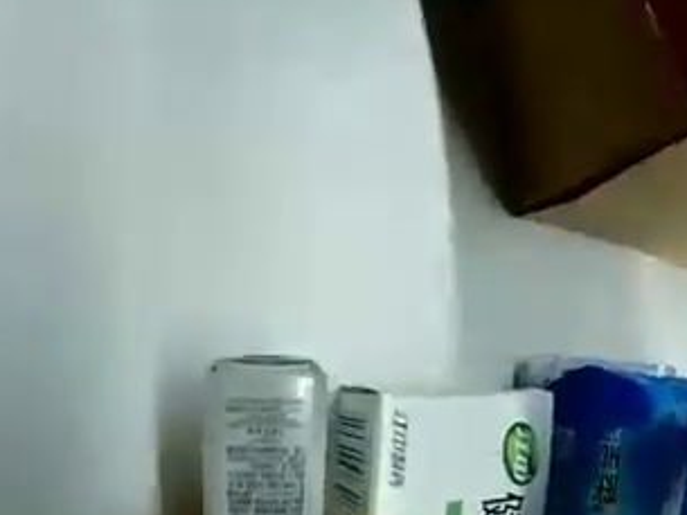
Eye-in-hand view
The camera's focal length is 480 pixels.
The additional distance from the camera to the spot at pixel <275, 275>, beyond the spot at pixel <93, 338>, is two centimetres.
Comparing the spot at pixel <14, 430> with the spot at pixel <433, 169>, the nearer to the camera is the spot at pixel <14, 430>.
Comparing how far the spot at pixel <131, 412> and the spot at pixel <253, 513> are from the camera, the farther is the spot at pixel <131, 412>.
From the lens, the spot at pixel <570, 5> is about fourteen centimetres away.
